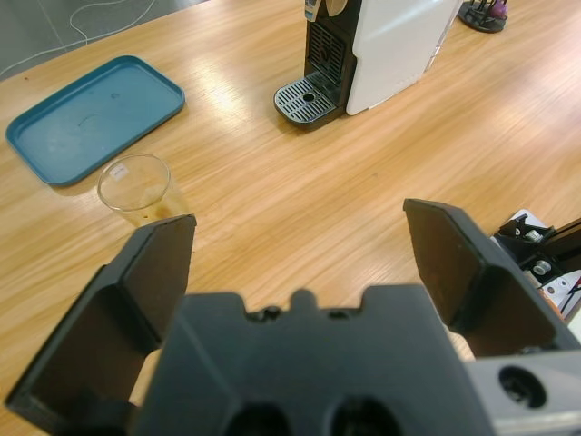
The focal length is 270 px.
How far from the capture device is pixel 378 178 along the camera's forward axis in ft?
1.30

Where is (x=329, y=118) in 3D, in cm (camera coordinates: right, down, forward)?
(5.3, -18.5, 42.7)

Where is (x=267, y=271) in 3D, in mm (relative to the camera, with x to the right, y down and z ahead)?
(-36, 44, 335)

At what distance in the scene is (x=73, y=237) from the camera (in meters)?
0.34

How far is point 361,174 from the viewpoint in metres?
0.40

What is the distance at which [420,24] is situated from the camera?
14.13 inches

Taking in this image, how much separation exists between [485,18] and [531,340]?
773mm

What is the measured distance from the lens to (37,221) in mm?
346

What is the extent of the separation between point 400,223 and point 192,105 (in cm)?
37.4

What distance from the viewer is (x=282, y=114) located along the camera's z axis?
1.349ft

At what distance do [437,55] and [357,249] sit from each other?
445 millimetres

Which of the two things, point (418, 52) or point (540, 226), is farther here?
point (418, 52)

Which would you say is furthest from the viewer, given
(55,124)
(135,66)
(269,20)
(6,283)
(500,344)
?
(269,20)

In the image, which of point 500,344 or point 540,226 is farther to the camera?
point 540,226

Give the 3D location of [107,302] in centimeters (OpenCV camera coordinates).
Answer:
(-5.0, 1.8, 7.1)

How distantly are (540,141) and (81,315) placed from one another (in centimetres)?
62.0

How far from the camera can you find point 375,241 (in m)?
0.36

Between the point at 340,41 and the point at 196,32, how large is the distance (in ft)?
1.09

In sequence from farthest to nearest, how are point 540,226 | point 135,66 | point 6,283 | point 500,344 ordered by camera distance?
1. point 135,66
2. point 540,226
3. point 6,283
4. point 500,344

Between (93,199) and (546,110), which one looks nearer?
(93,199)

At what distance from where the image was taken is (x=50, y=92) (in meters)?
0.43

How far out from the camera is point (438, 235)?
94 millimetres

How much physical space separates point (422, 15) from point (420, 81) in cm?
15.0
